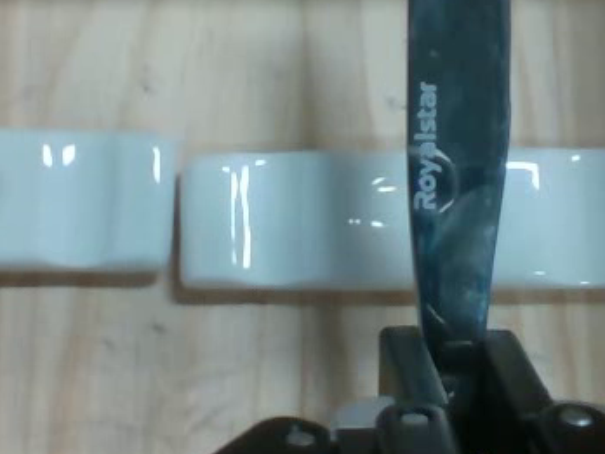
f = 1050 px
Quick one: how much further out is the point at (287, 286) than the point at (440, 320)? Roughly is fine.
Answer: 70 millimetres.
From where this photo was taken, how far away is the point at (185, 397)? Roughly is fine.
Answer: 250 millimetres.
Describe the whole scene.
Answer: A black gripper at the bottom of the view holds a shiny, dark blade-like utensil marked "Royalstar". Behind it, two glossy, pale white objects with rounded corners sit side by side with a narrow gap between them. They rest on a light wooden surface with visible grain.
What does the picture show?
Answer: A gripper holds a shiny, knife-like utensil above two glossy white objects on a wooden surface.
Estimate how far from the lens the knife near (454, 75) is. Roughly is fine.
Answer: 175 millimetres.
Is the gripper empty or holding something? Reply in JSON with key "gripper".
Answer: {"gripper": "holding something"}
